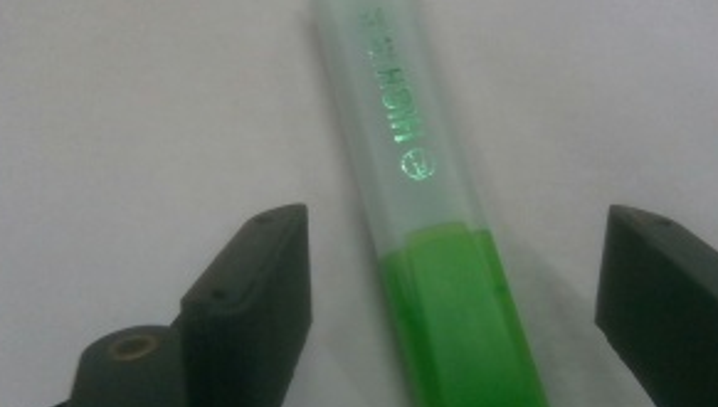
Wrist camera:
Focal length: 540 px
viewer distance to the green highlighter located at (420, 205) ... 10.8 cm
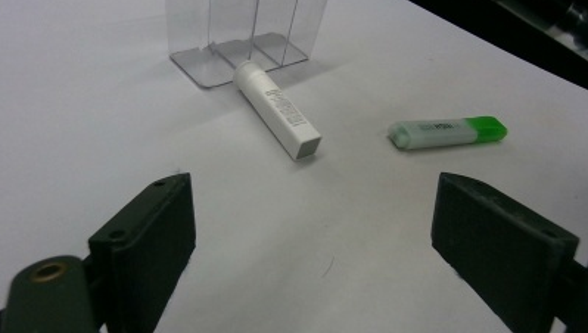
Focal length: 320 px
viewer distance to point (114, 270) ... 6.2 cm
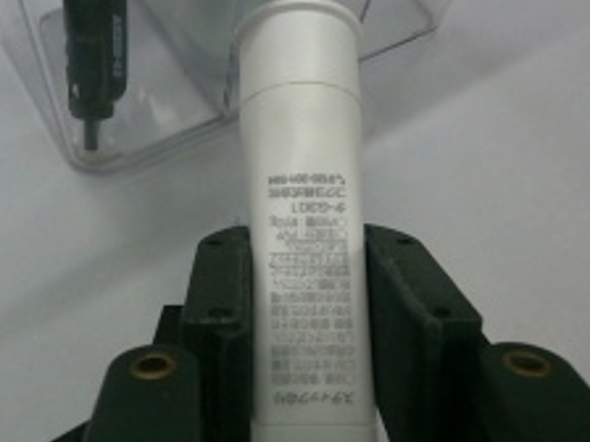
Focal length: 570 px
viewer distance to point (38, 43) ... 10.4 cm
